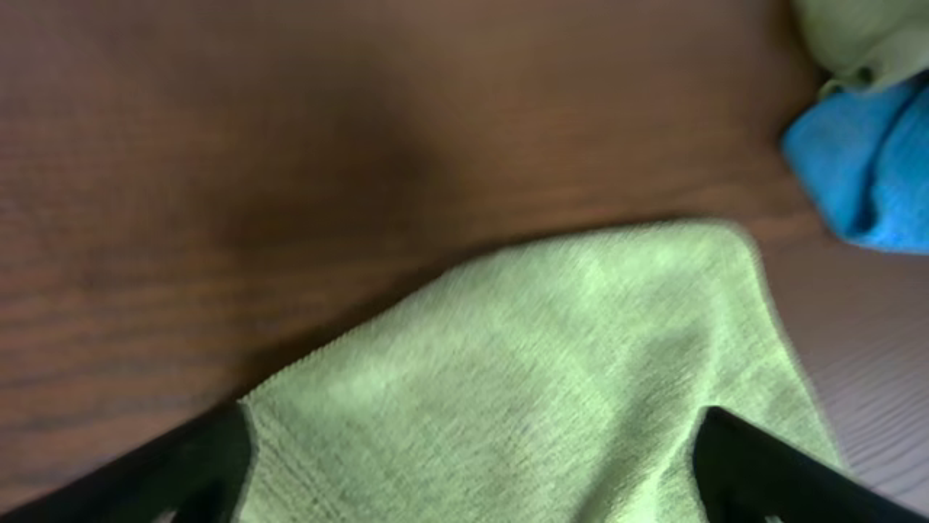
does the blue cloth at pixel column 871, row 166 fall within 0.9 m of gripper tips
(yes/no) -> yes
